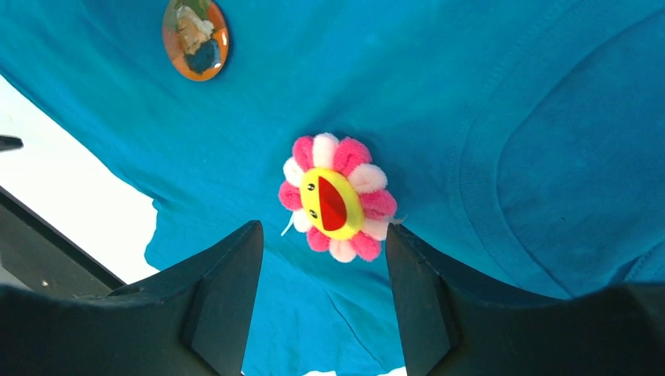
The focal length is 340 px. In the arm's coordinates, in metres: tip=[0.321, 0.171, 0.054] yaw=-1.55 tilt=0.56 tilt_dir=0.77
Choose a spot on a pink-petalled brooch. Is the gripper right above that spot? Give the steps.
Pink-petalled brooch: at (336, 196)
Spot straight below the gripper: (340, 207)
Error right in the image ≈ -0.003 m
Error up in the image ≈ 0.005 m
Image right, in the arm's axes = (cos(yaw), sin(yaw)) = (cos(-1.55), sin(-1.55)) = (0.021, -1.000)
Image up, in the arm's axes = (-sin(yaw), cos(yaw)) = (1.000, 0.021)
Move = error right × image right + error up × image up = -0.003 × (0.021, -1.000) + 0.005 × (1.000, 0.021) = (0.005, 0.003) m
New position = tip + move = (0.321, 0.171) + (0.005, 0.003) = (0.326, 0.174) m
Length of the move = √(0.005² + 0.003²) = 0.006 m
Lined up (within 0.02 m)? 0.006 < 0.02, so yes
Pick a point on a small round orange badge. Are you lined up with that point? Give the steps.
Small round orange badge: at (194, 31)
Spot straight below the gripper: (340, 207)
Error right in the image ≈ -0.087 m
Error up in the image ≈ 0.077 m
Image right, in the arm's axes = (cos(yaw), sin(yaw)) = (cos(-1.55), sin(-1.55)) = (0.021, -1.000)
Image up, in the arm's axes = (-sin(yaw), cos(yaw)) = (1.000, 0.021)
Move = error right × image right + error up × image up = -0.087 × (0.021, -1.000) + 0.077 × (1.000, 0.021) = (0.075, 0.089) m
New position = tip + move = (0.321, 0.171) + (0.075, 0.089) = (0.396, 0.260) m
Length of the move = √(0.075² + 0.089²) = 0.116 m
Lined up (within 0.02 m)? 0.116 ≥ 0.02, so no
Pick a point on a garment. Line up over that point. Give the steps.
Garment: at (497, 95)
Spot straight below the gripper: (340, 207)
Error right in the image ≈ 0.059 m
Error up in the image ≈ 0.057 m
Image right, in the arm's axes = (cos(yaw), sin(yaw)) = (cos(-1.55), sin(-1.55)) = (0.021, -1.000)
Image up, in the arm's axes = (-sin(yaw), cos(yaw)) = (1.000, 0.021)
Move = error right × image right + error up × image up = 0.059 × (0.021, -1.000) + 0.057 × (1.000, 0.021) = (0.058, -0.058) m
New position = tip + move = (0.321, 0.171) + (0.058, -0.058) = (0.379, 0.113) m
Length of the move = √(0.058² + (-0.058)²) = 0.082 m
Lined up already (within 0.02 m)? 0.082 ≥ 0.02, so no
